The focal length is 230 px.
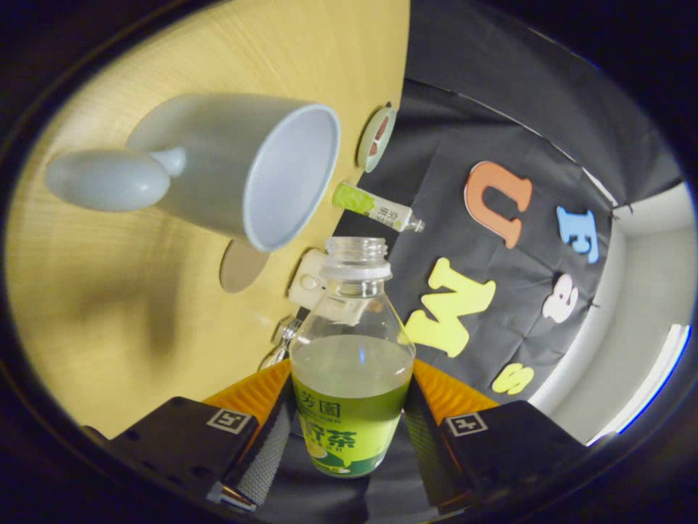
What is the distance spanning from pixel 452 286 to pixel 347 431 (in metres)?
0.761

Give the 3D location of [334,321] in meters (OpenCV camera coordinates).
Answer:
(-0.007, 0.031, 0.103)

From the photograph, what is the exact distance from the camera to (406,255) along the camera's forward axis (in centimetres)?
74.8

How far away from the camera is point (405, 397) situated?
104mm

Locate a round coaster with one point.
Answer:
(376, 137)

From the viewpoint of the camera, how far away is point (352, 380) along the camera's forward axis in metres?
0.090

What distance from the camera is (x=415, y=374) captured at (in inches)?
4.35

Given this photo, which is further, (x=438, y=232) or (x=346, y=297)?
(x=438, y=232)

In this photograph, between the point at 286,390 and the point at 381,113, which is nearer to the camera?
the point at 286,390

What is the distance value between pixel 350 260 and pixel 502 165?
0.935m

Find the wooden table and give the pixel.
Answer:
(123, 313)

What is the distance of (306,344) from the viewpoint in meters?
0.103

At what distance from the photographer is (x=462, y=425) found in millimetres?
57

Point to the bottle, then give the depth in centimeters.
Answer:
(352,364), 9.3 centimeters

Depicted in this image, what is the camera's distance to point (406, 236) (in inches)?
29.09

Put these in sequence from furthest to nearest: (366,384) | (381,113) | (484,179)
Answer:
1. (484,179)
2. (381,113)
3. (366,384)

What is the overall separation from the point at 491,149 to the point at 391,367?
3.153 ft

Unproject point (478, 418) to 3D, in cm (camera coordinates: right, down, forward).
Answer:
(5.0, 6.9, 5.9)

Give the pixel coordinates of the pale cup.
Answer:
(239,171)

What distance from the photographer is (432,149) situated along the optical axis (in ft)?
2.271

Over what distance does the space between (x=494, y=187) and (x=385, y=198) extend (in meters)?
0.426
